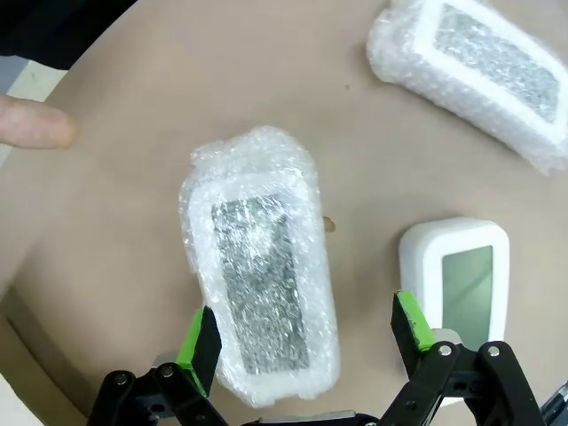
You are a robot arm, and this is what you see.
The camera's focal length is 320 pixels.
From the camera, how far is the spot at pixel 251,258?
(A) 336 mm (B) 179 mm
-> B
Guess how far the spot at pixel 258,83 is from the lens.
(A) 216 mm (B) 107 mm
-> A
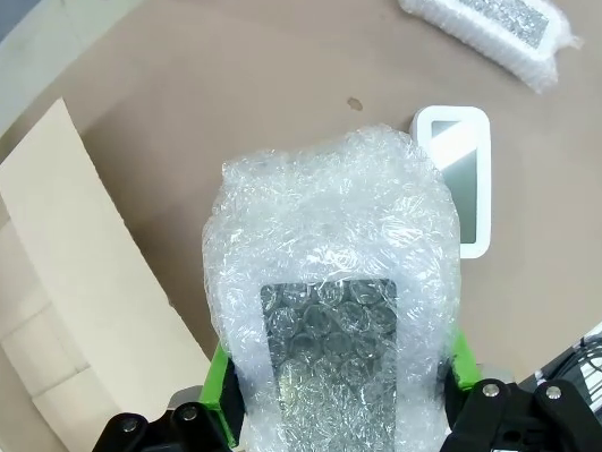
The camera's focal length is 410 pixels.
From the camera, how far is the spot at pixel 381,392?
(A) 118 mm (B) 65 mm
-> A
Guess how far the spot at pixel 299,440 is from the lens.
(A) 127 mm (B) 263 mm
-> A
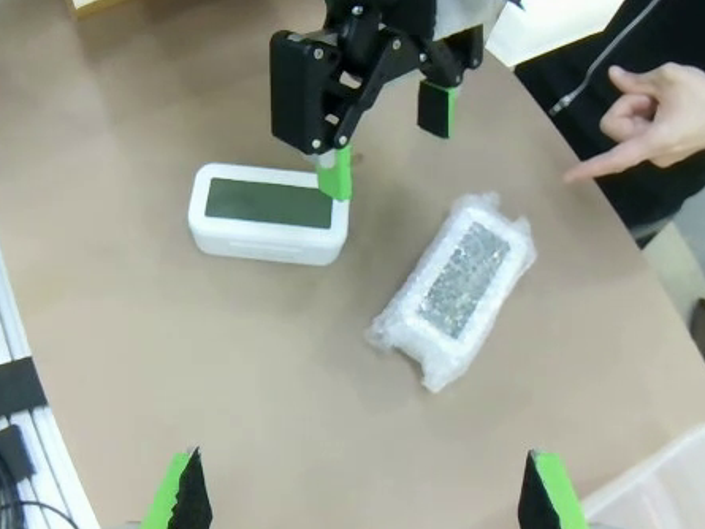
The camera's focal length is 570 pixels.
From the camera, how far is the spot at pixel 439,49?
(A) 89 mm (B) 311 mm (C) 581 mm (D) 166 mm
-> B
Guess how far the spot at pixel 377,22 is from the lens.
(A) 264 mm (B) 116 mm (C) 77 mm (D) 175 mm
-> A
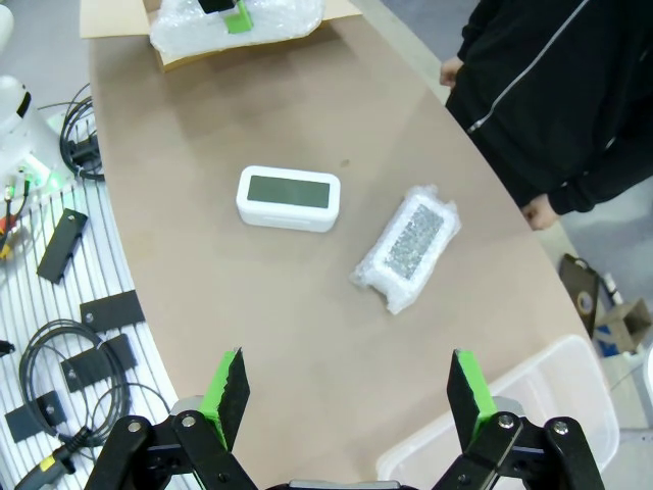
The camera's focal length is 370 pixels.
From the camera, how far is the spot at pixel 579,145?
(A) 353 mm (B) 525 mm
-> B
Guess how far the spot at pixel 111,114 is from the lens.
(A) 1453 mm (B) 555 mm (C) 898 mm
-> B
